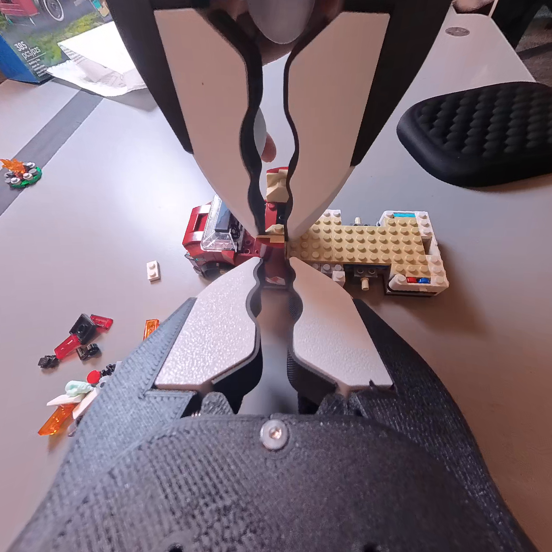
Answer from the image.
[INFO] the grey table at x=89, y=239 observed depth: 20.8 cm.
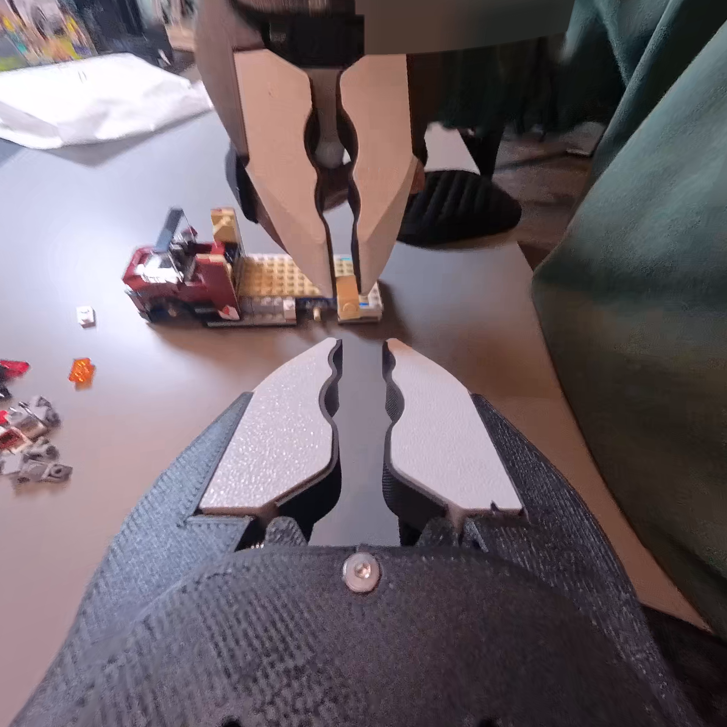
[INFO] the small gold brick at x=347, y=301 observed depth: 11.8 cm.
